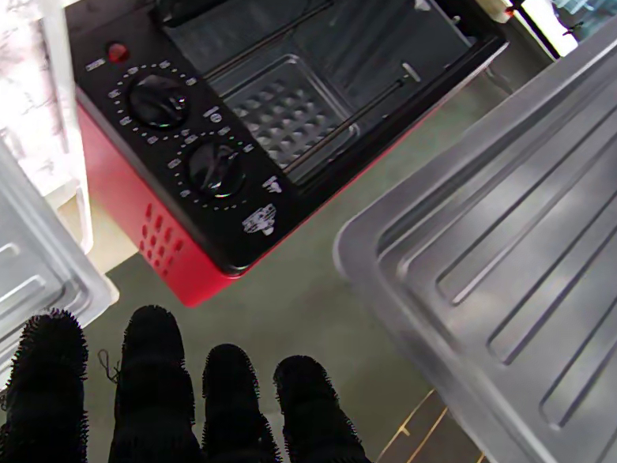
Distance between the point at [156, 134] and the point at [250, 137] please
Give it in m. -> Roughly 0.06 meters in a straight line.
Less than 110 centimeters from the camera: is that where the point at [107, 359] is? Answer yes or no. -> yes
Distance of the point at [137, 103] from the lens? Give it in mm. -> The point at [137, 103] sits about 249 millimeters away.
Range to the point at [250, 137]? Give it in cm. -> About 28 centimeters.
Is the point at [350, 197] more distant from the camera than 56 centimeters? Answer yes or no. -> yes
